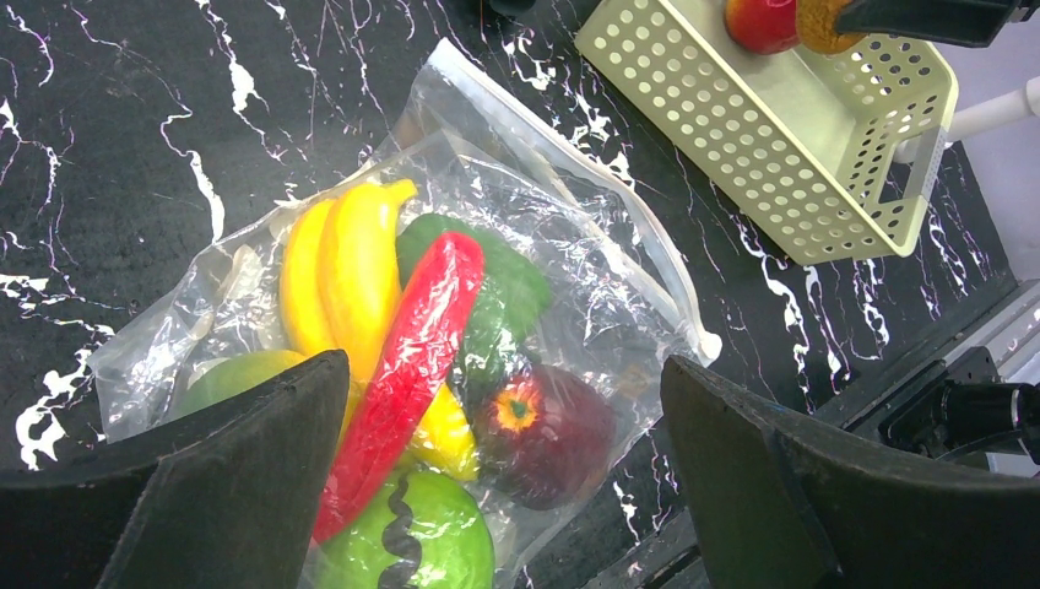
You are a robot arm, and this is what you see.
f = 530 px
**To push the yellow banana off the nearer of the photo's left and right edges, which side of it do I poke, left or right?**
right

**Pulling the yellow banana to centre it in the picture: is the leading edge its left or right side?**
right

